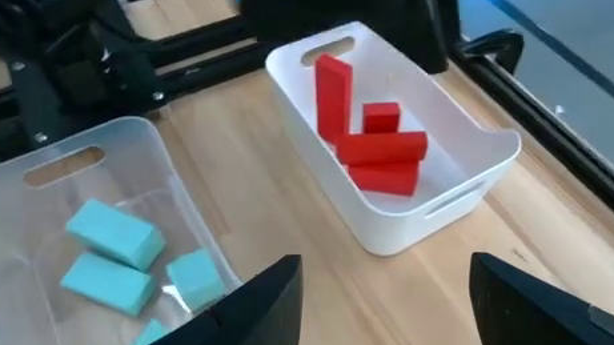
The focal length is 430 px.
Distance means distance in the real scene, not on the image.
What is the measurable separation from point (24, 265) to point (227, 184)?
0.560 feet

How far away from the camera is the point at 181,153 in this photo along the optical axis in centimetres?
42.9

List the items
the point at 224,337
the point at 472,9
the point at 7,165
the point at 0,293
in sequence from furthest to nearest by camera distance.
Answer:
the point at 472,9, the point at 0,293, the point at 7,165, the point at 224,337

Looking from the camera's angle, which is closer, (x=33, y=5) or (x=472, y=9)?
(x=33, y=5)

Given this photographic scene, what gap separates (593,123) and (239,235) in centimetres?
175.4

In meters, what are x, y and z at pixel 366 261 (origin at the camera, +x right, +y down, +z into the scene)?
(0.050, 0.074, 0.353)

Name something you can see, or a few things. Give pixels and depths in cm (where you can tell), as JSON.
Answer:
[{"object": "white bin", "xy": [441, 207]}, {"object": "red blocks", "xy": [366, 143], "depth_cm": 35.9}]

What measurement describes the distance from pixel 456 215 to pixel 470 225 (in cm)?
2.3

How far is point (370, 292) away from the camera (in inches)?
13.25

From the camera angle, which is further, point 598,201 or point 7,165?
point 598,201

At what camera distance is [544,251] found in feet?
1.15

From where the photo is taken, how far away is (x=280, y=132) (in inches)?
17.38

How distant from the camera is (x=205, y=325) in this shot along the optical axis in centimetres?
7.0

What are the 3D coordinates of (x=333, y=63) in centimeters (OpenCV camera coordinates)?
(2.3, -8.9, 35.7)

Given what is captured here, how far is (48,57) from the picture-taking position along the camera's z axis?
38.6 centimetres

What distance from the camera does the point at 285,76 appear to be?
0.40 m

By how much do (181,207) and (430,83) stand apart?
0.825 feet

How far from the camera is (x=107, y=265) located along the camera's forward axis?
13.31 inches
